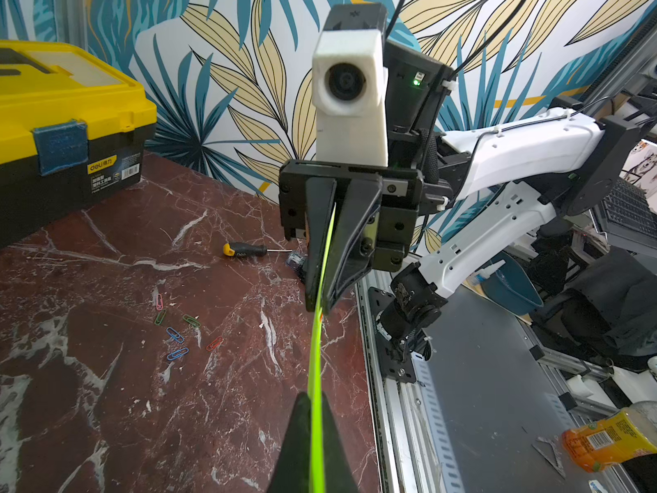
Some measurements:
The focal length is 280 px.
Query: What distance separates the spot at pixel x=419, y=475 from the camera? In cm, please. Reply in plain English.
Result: The spot at pixel x=419, y=475 sits about 40.7 cm away.
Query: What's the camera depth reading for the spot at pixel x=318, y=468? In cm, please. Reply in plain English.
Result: I'd estimate 6.3 cm.
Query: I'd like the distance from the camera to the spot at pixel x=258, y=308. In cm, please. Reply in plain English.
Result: Looks like 47.3 cm.
